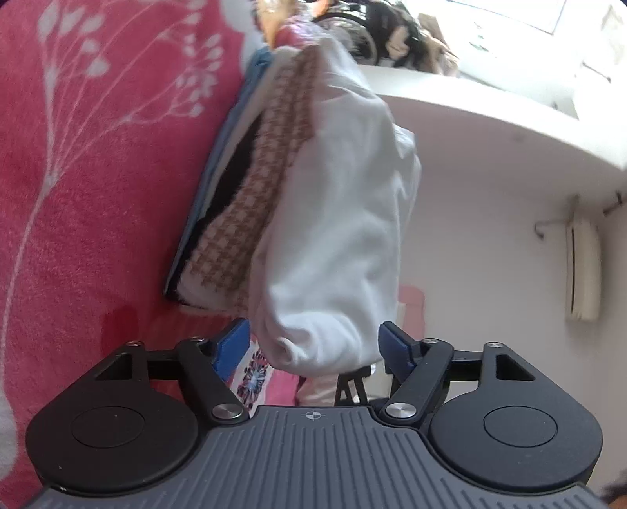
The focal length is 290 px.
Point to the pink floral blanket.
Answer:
[86,203]

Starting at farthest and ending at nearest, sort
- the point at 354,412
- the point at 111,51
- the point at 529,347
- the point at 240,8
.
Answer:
1. the point at 529,347
2. the point at 240,8
3. the point at 111,51
4. the point at 354,412

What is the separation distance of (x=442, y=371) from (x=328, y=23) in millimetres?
1809

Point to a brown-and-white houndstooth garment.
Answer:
(250, 219)

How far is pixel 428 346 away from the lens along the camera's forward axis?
96 mm

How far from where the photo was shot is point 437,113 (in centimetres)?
132.5

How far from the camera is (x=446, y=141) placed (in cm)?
150.5

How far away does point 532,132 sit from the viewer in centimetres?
117.5

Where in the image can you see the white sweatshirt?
(344,219)

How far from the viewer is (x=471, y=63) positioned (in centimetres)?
156.5

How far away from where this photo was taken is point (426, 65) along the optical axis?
1.34m

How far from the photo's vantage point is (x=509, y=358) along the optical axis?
7.7 cm

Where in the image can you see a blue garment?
[227, 129]

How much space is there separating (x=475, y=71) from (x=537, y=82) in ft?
1.75

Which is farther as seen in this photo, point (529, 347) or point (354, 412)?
point (529, 347)

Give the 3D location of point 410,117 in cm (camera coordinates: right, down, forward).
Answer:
(50.9, -74.9, 140.9)

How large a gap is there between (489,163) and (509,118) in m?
0.38

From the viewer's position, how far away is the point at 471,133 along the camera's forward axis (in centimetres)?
137.1

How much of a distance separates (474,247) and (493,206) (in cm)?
36.5

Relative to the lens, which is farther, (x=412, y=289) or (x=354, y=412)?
(x=412, y=289)

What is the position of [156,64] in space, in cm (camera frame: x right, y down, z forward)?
(-9.8, -11.8, 13.2)
